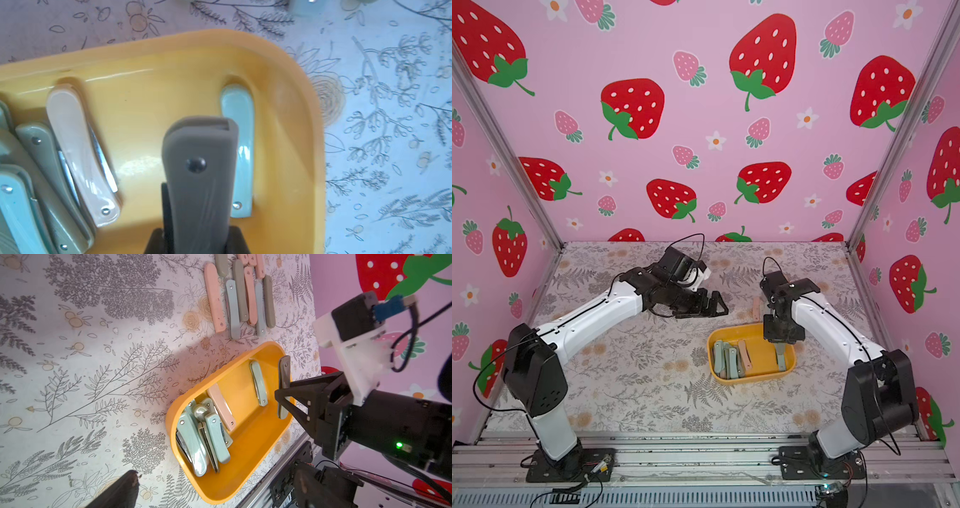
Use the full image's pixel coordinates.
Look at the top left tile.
Prompt: Please give the horizontal and the vertical move that line up the jaws with the grey-green folded fruit knife @ (199, 193). Answer in millimeters. A rough figure will do.
Response: Right: 1 millimetre; up: 31 millimetres

